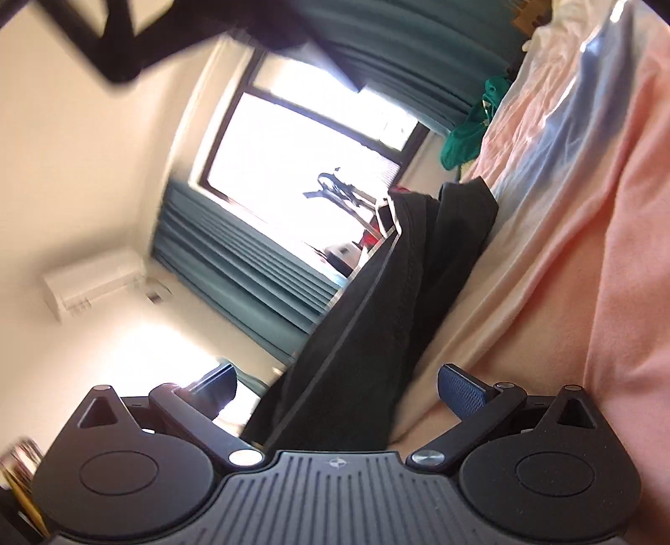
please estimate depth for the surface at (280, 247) 2.01m
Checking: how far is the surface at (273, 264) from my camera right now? 2.08m
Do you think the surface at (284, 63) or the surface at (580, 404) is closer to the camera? the surface at (580, 404)
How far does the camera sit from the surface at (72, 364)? 1.28m
